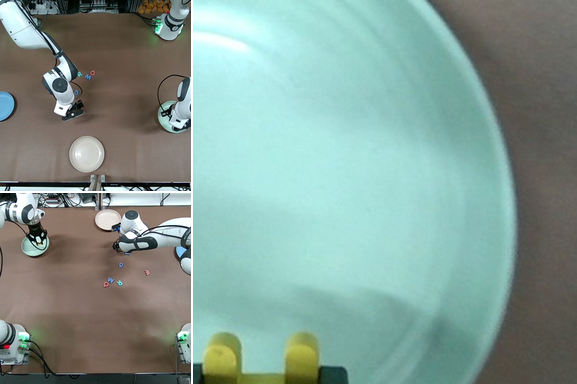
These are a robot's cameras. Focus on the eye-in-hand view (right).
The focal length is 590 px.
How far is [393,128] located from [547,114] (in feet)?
0.153

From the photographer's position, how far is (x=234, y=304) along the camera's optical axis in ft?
0.651

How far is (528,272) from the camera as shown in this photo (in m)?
0.201

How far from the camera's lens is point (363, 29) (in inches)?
6.48

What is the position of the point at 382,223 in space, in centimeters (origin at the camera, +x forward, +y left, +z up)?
(18.8, 0.1, -1.0)

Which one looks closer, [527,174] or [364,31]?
[364,31]

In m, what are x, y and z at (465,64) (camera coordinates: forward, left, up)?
(0.152, -0.019, 0.032)

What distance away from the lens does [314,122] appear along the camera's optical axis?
0.589ft

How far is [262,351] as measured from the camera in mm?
203

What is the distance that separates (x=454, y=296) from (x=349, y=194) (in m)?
0.045

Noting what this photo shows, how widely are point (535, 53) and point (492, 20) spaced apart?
0.016 m

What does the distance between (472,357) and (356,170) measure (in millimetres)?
65

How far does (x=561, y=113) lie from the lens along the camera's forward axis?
0.608 feet

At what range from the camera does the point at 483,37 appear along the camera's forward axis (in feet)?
0.584

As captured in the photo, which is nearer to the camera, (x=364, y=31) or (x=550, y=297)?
(x=364, y=31)

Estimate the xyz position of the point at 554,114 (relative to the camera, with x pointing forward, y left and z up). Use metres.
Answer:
(0.185, -0.050, 0.023)

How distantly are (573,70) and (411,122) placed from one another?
50 millimetres

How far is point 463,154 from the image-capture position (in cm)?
16.8

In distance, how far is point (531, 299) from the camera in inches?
8.05

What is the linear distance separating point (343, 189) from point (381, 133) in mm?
22
